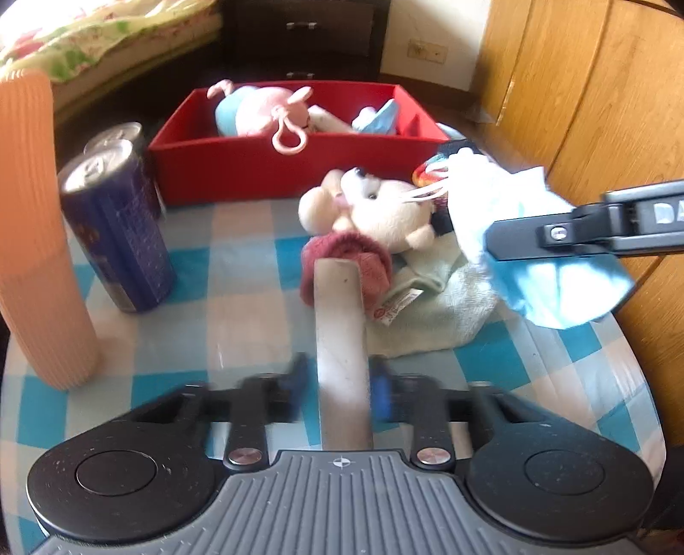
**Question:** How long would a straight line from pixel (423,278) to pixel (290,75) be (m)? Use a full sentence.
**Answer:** The distance from pixel (423,278) to pixel (290,75) is 0.981 m.

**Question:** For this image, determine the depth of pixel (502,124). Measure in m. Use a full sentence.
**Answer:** Judging by eye, pixel (502,124) is 0.867 m from the camera.

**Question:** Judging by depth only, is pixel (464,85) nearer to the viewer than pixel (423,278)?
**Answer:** No

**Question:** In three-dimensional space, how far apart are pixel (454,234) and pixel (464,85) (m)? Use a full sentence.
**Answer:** The Euclidean distance from pixel (454,234) to pixel (464,85) measures 1.312 m.

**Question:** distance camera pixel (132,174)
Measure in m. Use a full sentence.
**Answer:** Pixel (132,174) sits 0.134 m from the camera.

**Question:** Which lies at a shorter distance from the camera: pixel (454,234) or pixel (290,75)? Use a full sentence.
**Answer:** Looking at pixel (454,234) and pixel (290,75), what sits nearer the lens is pixel (454,234).

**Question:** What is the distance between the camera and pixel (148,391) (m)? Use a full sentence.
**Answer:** The distance from the camera to pixel (148,391) is 0.161 m.

